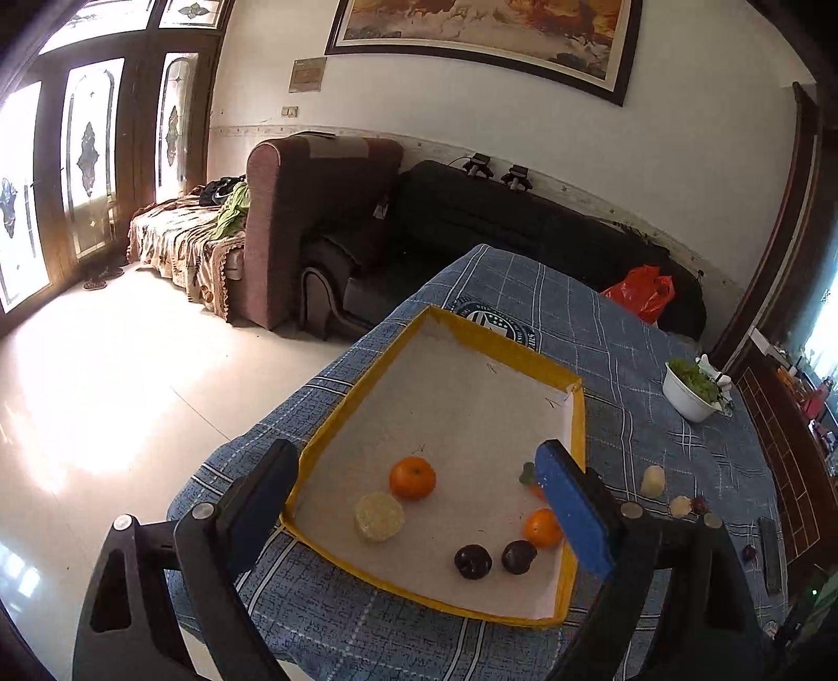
| the green leaf or the pale round fruit in front | the pale round fruit |
| depth to the orange | 0.240m |
| the orange width | 0.038m |
| depth to the yellow-walled tray | 0.348m |
